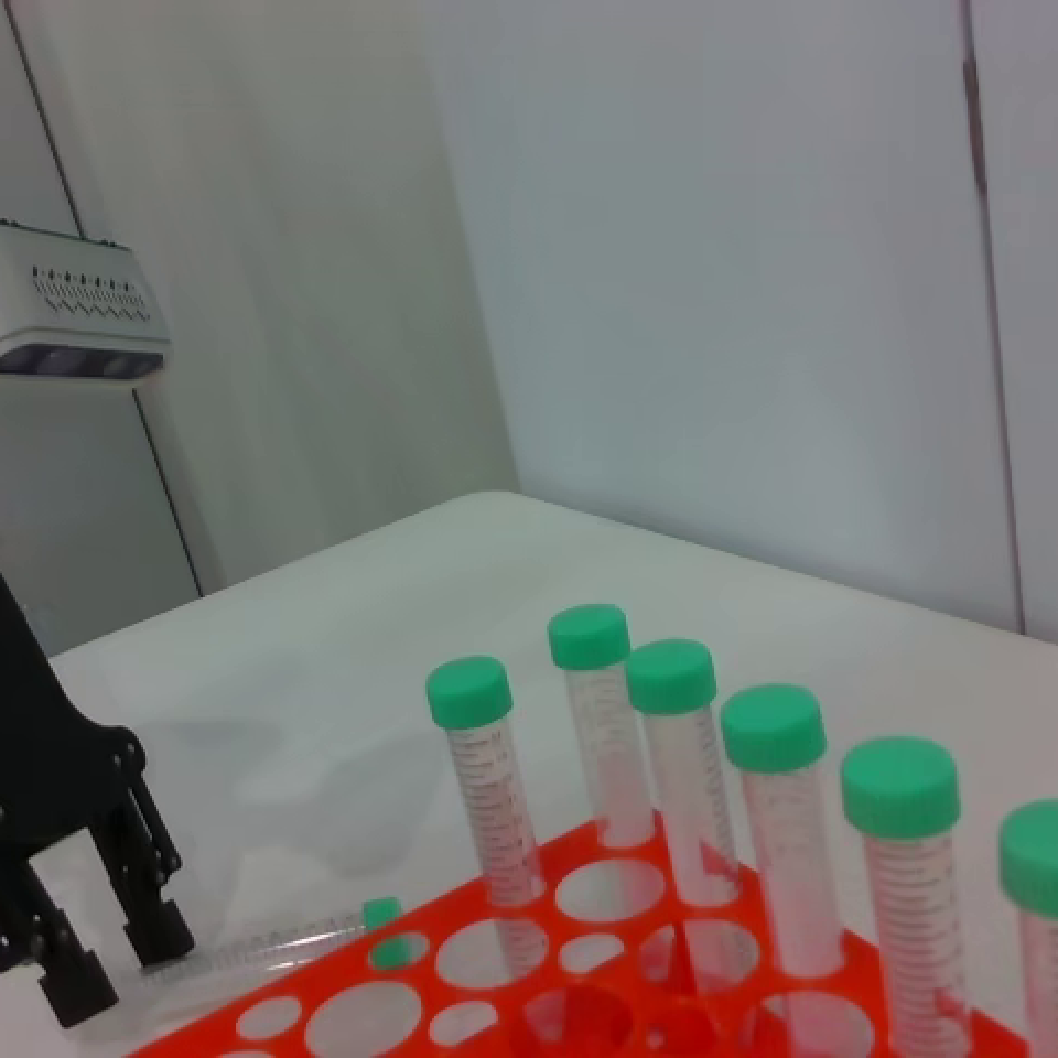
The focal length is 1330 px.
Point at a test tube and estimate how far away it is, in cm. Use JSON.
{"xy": [589, 644], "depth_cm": 34.9}
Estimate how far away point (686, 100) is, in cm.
63.2
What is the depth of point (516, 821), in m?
0.35
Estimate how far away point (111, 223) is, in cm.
208.4
